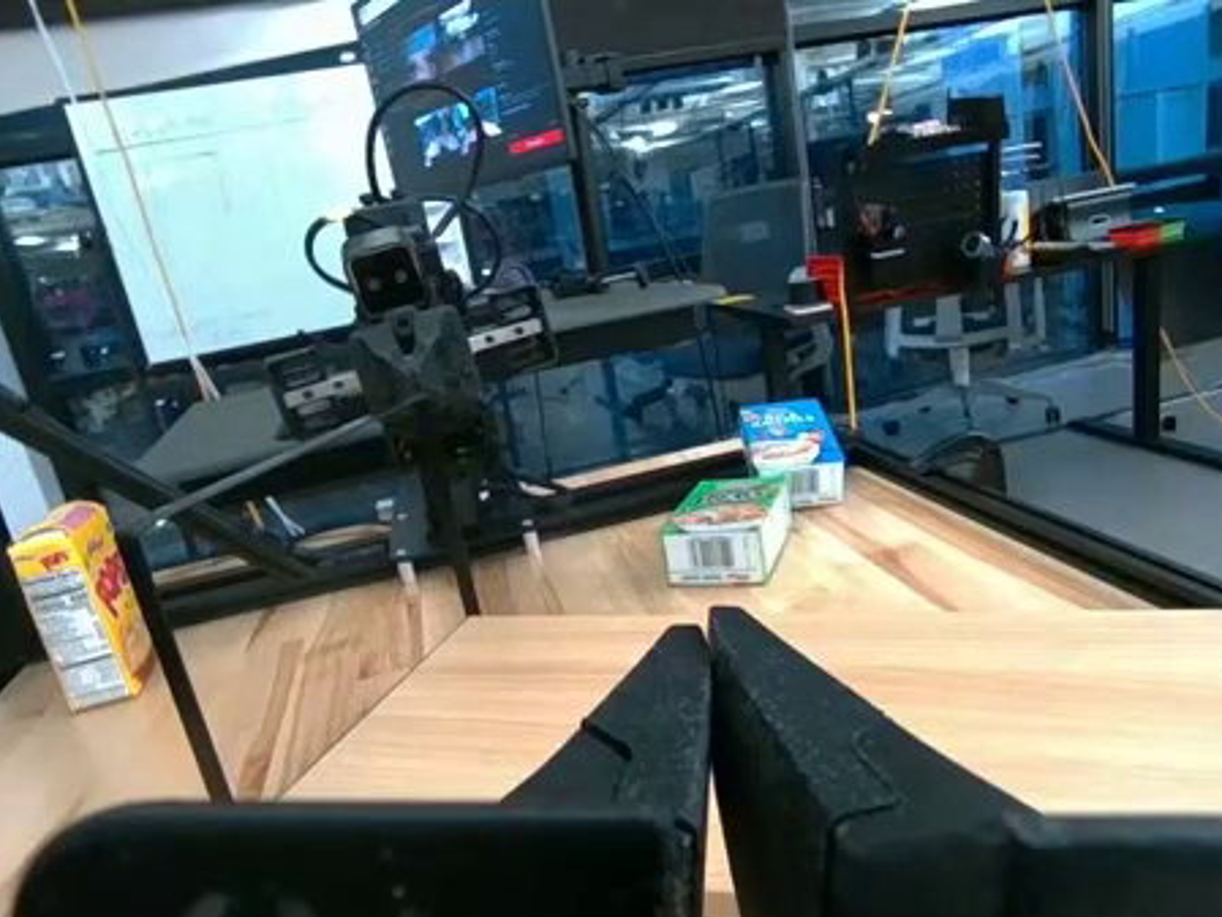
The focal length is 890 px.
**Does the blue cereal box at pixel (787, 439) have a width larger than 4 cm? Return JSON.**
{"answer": true}

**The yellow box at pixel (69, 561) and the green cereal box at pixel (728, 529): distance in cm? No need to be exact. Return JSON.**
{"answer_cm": 43}

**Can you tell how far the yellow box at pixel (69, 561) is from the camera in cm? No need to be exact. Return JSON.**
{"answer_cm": 56}

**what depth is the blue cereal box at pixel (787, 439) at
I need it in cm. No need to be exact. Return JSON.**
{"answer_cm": 74}

